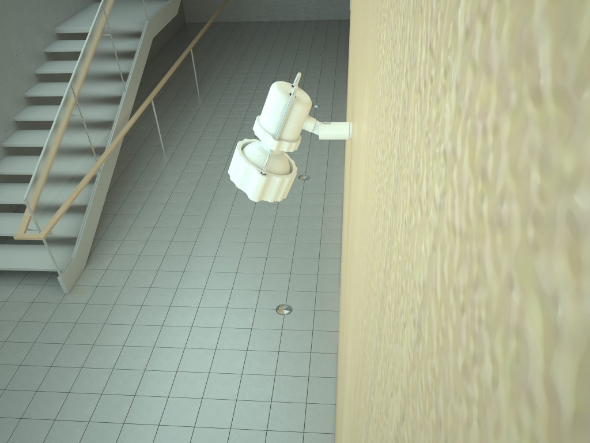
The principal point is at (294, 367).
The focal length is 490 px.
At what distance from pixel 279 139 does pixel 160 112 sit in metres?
10.1

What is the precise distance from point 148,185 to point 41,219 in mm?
2620

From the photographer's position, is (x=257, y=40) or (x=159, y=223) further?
(x=257, y=40)

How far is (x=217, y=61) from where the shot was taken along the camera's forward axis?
453 inches

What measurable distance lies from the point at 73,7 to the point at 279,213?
558 cm

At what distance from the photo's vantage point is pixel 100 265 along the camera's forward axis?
6047mm

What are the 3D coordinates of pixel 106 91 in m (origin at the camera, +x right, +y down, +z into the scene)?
(-2.48, -3.63, 6.43)

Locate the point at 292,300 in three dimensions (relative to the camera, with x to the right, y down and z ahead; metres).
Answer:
(-0.03, -0.75, 5.46)

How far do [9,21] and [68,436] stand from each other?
20.5ft

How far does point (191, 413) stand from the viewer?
4425 mm

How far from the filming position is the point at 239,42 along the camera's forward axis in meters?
12.5

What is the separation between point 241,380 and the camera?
4674mm

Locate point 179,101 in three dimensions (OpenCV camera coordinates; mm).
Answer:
(-2318, -5350, 9822)

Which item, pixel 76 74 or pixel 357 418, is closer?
pixel 357 418

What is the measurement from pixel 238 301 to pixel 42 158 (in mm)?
2501

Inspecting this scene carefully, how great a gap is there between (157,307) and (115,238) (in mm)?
1660

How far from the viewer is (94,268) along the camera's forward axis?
6.01 metres

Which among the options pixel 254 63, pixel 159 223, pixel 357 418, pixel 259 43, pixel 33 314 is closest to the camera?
pixel 357 418

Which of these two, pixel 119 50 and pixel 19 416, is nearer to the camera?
pixel 19 416

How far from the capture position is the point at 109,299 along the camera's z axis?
5.59 metres

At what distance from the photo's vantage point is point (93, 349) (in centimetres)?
504

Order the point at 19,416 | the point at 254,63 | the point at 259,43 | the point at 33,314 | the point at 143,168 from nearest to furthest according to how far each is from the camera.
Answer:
the point at 19,416 < the point at 33,314 < the point at 143,168 < the point at 254,63 < the point at 259,43

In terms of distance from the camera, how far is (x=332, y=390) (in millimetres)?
4548
